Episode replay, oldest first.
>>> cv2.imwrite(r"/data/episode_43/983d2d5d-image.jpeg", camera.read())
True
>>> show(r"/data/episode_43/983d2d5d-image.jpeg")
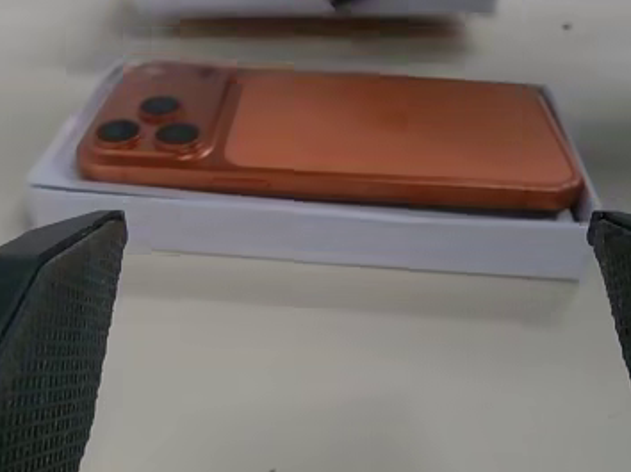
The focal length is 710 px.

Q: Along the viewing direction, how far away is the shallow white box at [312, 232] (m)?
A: 0.218 m.
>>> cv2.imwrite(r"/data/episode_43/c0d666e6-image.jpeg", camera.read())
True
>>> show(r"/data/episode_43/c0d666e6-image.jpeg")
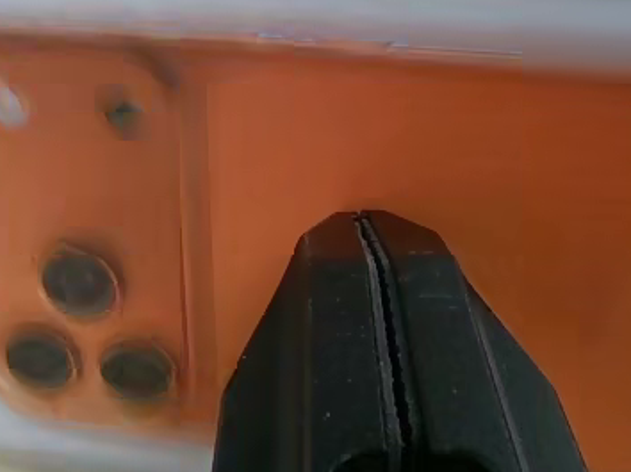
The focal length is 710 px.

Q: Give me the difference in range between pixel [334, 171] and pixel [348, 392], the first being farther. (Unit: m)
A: 0.035 m.
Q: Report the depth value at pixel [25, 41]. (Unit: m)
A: 0.092 m.
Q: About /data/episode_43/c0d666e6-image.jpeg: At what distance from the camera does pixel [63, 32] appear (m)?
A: 0.091 m.
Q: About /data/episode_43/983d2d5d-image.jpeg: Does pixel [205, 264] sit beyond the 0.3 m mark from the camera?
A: No.
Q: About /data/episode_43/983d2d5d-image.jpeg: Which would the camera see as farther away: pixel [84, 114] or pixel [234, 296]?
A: Pixel [84, 114].
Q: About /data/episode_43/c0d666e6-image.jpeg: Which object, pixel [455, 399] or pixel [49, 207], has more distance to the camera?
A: Pixel [49, 207].
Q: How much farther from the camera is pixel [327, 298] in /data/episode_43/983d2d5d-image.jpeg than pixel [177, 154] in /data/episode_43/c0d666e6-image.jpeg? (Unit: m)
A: 0.113 m.
